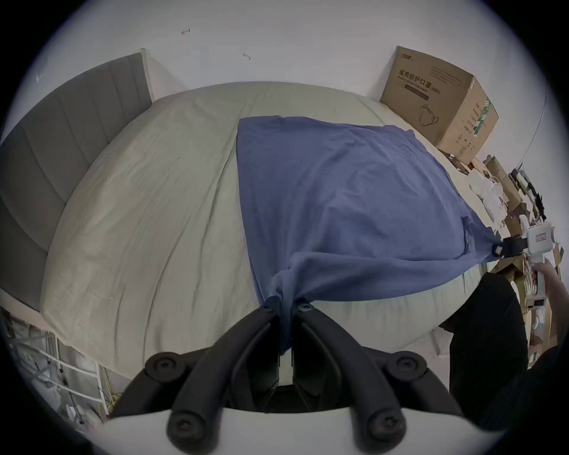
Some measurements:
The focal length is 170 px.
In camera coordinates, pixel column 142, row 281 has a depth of 0.154m.
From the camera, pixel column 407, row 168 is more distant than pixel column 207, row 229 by 0.139m.
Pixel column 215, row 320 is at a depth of 0.149m.
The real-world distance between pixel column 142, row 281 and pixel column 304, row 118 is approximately 0.514m.
